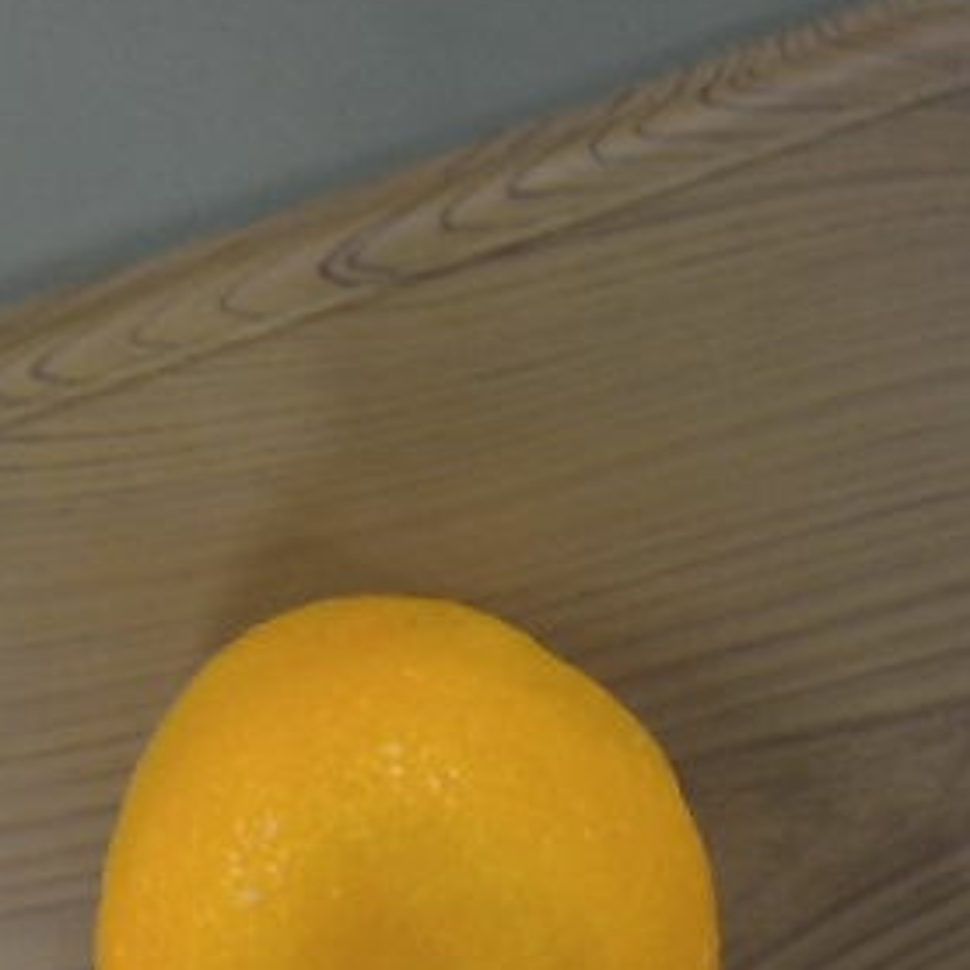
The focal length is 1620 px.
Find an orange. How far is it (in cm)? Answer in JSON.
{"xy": [407, 887], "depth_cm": 17.0}
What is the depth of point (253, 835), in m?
0.174
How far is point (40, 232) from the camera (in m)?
0.233
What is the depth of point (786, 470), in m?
0.221
